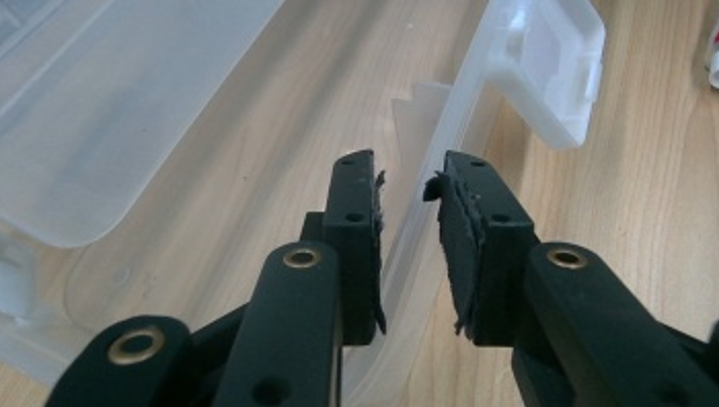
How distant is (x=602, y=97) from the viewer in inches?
9.08

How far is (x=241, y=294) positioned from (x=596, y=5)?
266 mm

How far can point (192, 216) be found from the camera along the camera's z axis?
23.5 cm

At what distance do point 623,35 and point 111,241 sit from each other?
1.001 ft

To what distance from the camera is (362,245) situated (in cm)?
8.3

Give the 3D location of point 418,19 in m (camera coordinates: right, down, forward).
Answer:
(0.038, -0.120, 0.288)

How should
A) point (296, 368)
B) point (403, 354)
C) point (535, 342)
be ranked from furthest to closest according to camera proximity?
point (403, 354) → point (535, 342) → point (296, 368)

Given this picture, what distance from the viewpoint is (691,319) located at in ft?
0.552

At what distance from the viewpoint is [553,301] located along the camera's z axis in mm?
65

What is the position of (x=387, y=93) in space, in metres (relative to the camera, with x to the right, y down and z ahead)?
(0.016, -0.064, 0.257)

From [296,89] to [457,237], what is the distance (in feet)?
0.659

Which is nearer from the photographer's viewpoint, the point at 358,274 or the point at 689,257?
the point at 358,274

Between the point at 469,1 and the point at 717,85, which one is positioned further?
the point at 469,1

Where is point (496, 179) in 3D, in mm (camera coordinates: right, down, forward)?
(30, -5, 96)

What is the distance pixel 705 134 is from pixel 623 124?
3.7 cm

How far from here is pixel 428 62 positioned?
0.265 metres

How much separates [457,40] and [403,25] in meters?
0.038

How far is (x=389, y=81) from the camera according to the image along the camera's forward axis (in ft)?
0.860

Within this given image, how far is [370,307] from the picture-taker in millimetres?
85

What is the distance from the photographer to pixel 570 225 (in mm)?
197

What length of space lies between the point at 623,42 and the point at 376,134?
0.153 metres

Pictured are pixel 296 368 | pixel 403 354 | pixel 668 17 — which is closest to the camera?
pixel 296 368

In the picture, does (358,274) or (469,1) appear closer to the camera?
(358,274)
